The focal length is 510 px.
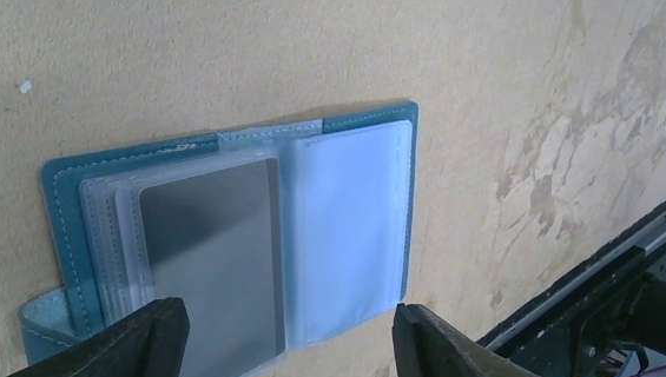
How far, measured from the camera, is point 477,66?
0.26 metres

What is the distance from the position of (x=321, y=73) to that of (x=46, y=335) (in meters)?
0.13

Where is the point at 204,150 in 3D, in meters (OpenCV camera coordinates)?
(-0.044, -0.013, 0.175)

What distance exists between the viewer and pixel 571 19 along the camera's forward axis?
30.6 cm

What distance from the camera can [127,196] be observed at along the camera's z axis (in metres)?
0.15

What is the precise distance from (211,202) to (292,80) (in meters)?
0.06

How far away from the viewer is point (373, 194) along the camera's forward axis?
22.2 centimetres

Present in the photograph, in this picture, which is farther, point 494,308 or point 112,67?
point 494,308

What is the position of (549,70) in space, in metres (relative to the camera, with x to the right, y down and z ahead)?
(0.126, -0.069, 0.307)

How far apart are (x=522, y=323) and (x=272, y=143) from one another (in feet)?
0.89

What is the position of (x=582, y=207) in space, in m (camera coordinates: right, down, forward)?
(0.187, 0.015, 0.386)

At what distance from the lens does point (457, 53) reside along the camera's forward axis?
0.825ft

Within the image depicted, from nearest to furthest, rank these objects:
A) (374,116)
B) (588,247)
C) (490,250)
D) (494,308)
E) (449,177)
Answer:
(374,116), (449,177), (490,250), (494,308), (588,247)

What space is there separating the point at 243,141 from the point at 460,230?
155mm

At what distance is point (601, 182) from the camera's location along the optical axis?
39.3cm

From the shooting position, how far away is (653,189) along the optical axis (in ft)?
1.53

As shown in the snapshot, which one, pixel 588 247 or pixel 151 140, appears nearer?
pixel 151 140

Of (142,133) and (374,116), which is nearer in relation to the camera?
(142,133)

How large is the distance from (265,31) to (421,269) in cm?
15.5

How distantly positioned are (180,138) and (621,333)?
455 mm

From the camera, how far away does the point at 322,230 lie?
0.689ft

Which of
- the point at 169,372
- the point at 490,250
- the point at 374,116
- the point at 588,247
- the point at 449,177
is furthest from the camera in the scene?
the point at 588,247

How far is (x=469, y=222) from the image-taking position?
296mm
